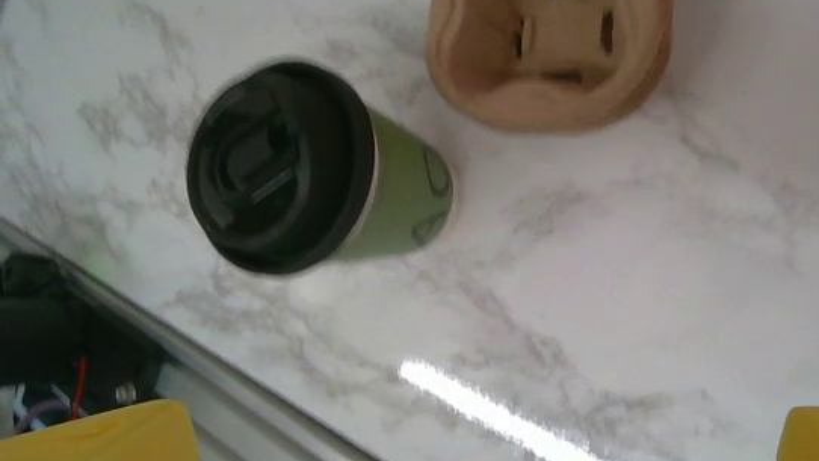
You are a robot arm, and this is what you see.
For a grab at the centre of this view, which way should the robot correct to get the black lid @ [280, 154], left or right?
Left
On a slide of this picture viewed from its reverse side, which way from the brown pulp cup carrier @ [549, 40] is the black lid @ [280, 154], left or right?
Right
